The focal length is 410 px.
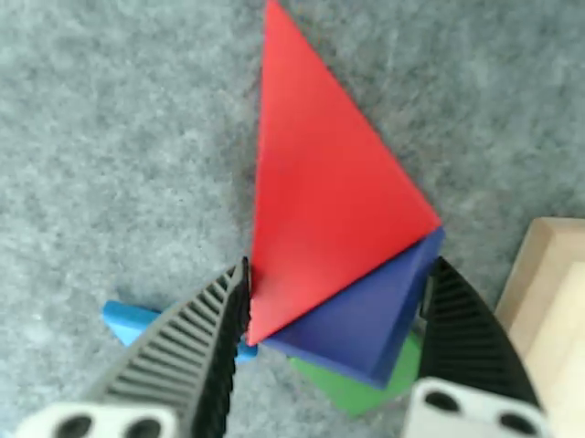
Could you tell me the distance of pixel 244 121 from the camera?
4.16 inches

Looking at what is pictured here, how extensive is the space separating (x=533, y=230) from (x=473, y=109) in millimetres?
41

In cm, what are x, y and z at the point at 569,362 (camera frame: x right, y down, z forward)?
(9.6, 4.9, 14.3)

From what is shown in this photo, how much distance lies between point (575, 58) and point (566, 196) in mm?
38

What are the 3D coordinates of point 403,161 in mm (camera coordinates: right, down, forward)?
(30, -16, 112)

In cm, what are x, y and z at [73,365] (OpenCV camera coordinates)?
(-7.4, 4.9, 13.9)

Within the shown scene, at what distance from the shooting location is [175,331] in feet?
0.306

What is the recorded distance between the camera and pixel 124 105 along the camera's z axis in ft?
0.337

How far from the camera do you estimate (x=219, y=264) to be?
0.124m

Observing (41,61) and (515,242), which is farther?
(515,242)

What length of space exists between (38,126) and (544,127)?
13.0 centimetres

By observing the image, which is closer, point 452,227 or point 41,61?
point 41,61

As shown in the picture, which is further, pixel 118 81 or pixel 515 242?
pixel 515 242

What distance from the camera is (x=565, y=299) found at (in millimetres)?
131

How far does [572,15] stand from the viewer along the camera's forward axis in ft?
0.319

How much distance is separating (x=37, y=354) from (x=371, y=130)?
0.128 m

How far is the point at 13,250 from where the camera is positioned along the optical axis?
0.392ft

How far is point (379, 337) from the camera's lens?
0.107m

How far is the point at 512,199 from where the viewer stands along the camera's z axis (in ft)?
0.388

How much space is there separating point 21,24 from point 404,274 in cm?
11.0

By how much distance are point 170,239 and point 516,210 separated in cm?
10.1
